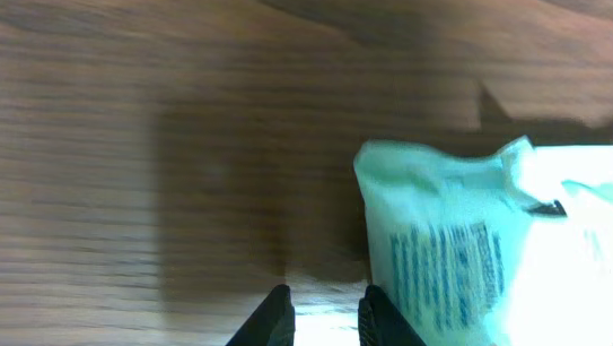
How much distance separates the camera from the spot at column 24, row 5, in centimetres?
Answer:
9.2
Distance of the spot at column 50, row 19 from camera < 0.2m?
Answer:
Yes.
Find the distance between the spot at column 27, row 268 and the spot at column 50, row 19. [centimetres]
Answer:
6.4
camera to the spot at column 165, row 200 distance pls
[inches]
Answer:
3.9
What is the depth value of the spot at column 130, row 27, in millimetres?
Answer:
94
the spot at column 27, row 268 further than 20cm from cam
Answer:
No.
